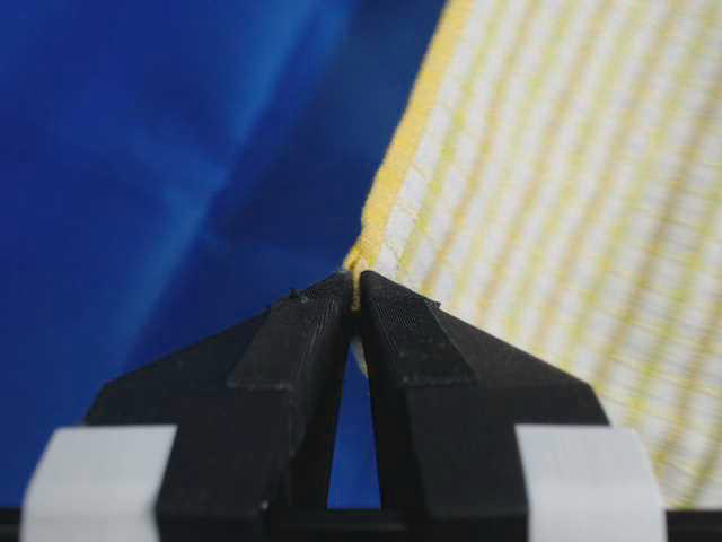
does the camera sit more than 42 centimetres from the spot at (91, 325)
Yes or no? No
What's the distance to the spot at (131, 302) from the camera position? It's about 24.6 centimetres away.
Could you work out the distance between the spot at (91, 325) and the spot at (273, 124)? Estimated: 9.6 centimetres.
Estimate the camera's range to the spot at (273, 124). I'd estimate 26.5 centimetres.
